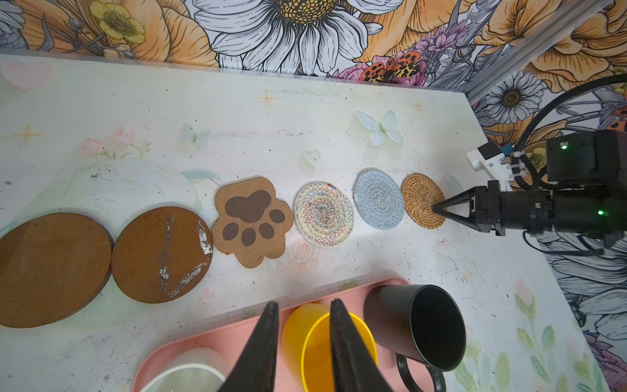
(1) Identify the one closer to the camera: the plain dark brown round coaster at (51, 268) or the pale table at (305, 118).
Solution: The nearer one is the plain dark brown round coaster.
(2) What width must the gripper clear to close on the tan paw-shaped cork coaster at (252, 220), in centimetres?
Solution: Around 11.5 cm across.
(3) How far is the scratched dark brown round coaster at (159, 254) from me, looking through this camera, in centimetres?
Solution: 27.1 cm.
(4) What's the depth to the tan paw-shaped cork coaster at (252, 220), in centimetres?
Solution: Roughly 32.4 cm.
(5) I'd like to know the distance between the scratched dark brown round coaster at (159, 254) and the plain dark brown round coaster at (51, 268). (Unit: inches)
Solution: It's about 4.0 in.
